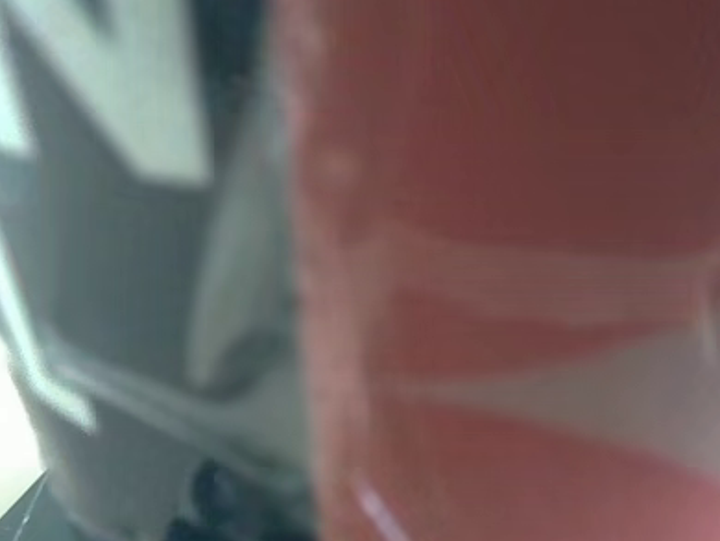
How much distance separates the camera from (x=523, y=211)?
3.9 cm

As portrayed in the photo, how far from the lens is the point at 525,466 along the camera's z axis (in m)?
0.043

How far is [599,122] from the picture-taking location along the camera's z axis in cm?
3.7

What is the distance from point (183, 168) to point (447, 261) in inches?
0.59

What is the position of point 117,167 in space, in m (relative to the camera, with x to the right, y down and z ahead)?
(-0.013, -0.006, 0.039)

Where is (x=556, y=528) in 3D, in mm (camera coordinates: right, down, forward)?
(12, 16, 44)

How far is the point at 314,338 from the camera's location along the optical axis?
4.0 cm

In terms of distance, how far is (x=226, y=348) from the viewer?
0.132ft

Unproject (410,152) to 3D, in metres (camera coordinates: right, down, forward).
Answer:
(0.003, -0.006, 0.038)

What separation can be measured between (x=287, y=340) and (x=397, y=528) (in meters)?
0.014

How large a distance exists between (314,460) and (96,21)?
0.087ft

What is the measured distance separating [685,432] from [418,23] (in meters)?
0.036

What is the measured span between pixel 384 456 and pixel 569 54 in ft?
0.078

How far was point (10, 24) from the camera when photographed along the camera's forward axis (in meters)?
0.038

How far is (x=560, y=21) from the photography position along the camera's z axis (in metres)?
0.036

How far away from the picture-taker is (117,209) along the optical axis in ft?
0.130

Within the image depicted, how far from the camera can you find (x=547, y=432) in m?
0.043
